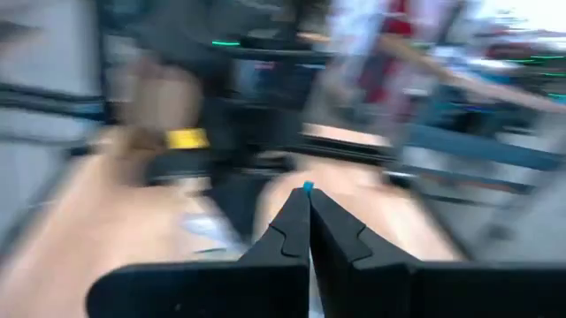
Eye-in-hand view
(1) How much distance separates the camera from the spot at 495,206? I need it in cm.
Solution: 243
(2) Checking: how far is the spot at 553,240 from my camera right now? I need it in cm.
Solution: 221
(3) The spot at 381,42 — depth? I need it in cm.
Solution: 174
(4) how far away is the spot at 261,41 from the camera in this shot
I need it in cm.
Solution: 28
